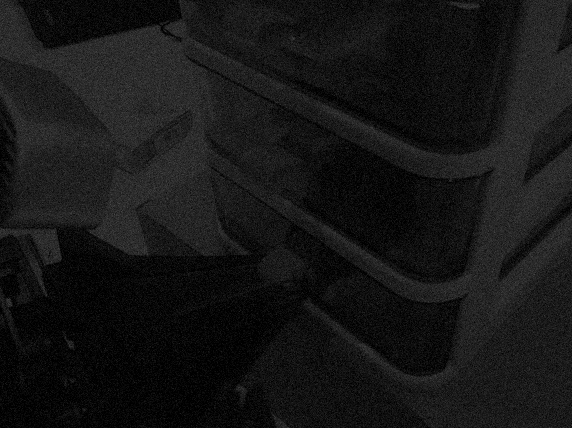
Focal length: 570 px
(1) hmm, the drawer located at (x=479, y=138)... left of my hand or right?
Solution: Right.
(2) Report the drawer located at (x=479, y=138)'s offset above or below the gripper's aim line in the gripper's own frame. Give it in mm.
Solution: 17 millimeters up.
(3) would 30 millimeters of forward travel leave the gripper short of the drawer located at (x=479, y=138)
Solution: Yes.
